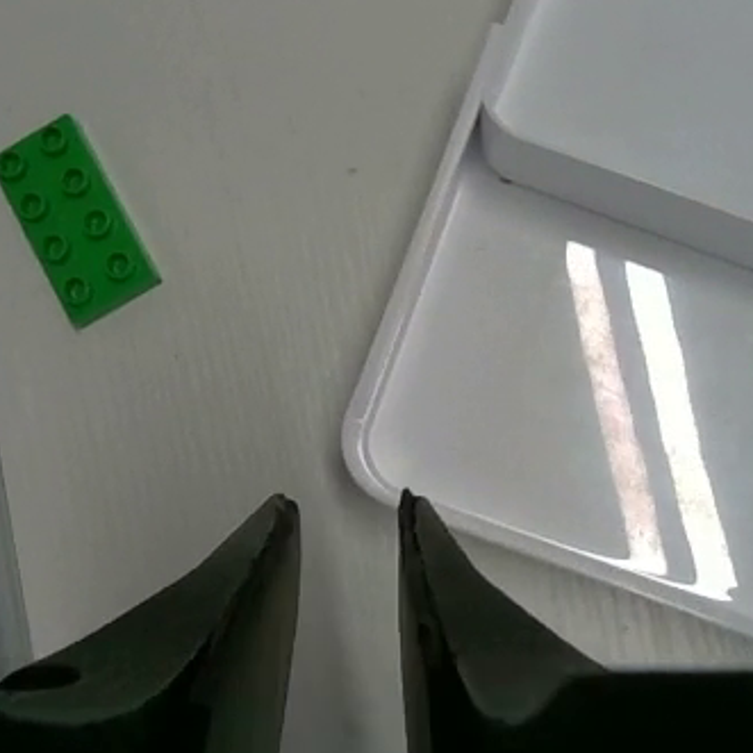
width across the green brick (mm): 31
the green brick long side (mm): 66
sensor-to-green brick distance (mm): 289
